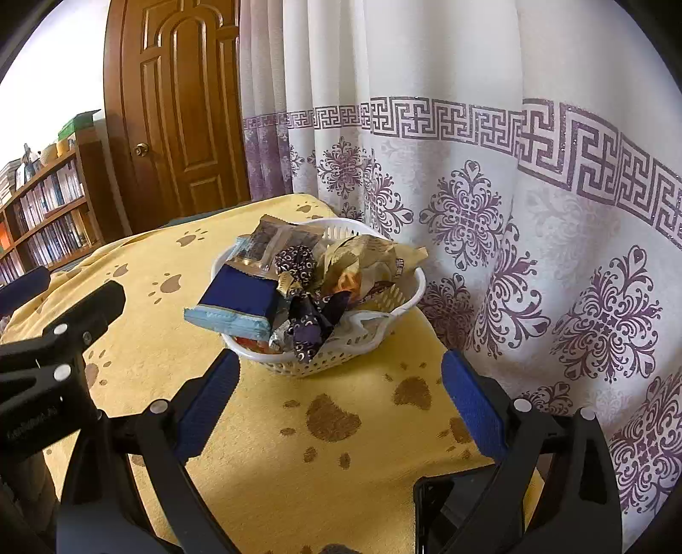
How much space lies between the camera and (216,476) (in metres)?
0.140

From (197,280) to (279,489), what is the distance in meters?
0.292

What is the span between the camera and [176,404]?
6.7 cm

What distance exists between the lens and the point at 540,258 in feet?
0.420

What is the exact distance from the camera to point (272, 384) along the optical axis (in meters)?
0.212

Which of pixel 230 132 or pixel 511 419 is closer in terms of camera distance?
pixel 511 419

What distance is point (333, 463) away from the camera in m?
0.156

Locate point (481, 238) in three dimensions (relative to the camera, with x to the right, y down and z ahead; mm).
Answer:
(180, -52, 293)

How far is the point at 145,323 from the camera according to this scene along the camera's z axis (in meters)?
0.266

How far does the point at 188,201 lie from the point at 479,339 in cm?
146.4

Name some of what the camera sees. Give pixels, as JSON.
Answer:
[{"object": "tan crumpled bag", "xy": [367, 258]}, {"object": "brown clear-window pack", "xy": [269, 243]}, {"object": "white plastic basket", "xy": [401, 305]}]

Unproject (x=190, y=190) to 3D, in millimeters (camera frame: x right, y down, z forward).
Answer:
(-795, -477, 1191)

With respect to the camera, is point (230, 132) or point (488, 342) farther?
point (230, 132)

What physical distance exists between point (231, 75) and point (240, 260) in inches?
51.89

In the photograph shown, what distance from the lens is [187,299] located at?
30.3cm

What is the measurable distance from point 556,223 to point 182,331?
353 millimetres

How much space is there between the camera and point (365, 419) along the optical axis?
18.2cm

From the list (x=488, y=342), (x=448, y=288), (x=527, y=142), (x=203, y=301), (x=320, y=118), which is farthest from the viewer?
(x=320, y=118)
